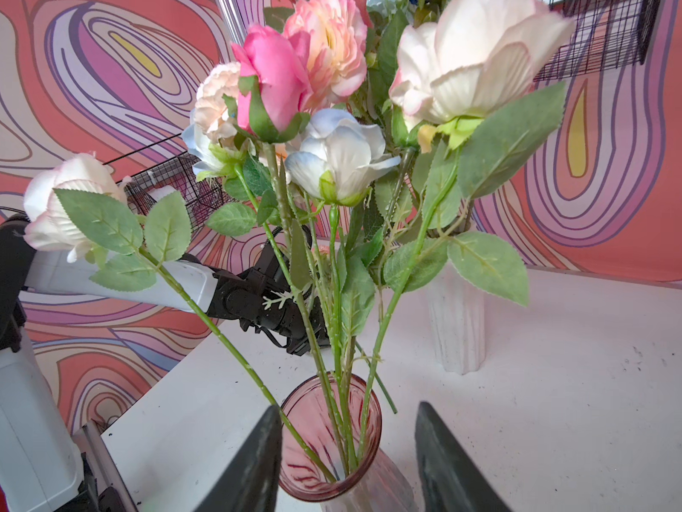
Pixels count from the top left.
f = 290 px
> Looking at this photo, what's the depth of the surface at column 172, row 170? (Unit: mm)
Around 674 mm.
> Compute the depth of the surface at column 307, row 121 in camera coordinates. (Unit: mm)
Around 187 mm.
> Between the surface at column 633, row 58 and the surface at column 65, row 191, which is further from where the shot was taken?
The surface at column 633, row 58.
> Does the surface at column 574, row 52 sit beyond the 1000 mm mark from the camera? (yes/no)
No.
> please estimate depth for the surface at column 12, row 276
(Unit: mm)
Around 257 mm.
